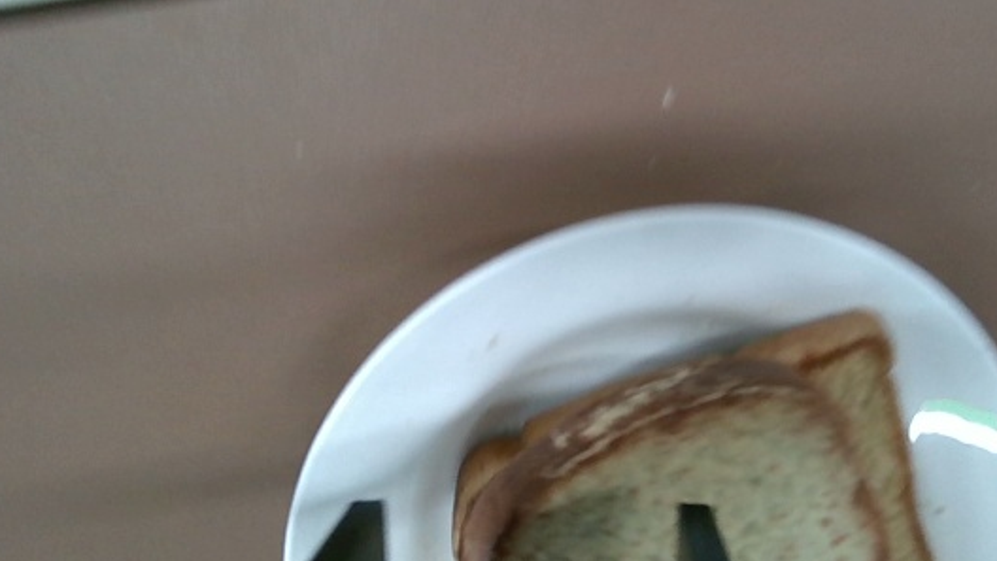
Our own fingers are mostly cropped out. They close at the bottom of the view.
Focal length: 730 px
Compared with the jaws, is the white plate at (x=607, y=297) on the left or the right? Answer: right
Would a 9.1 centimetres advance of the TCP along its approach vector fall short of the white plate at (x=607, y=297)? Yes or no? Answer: no
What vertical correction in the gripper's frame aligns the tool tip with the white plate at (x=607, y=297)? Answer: 4.9 centimetres up
